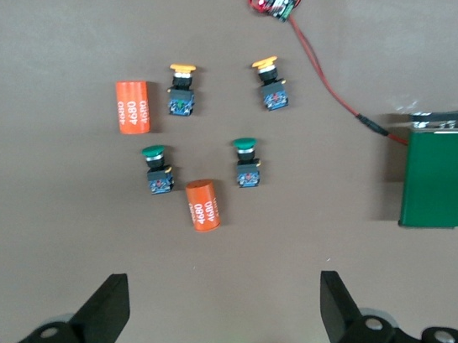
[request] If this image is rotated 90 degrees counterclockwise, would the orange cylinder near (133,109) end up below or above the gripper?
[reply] below
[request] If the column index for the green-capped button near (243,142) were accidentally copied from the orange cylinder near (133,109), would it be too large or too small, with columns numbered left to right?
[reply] too small
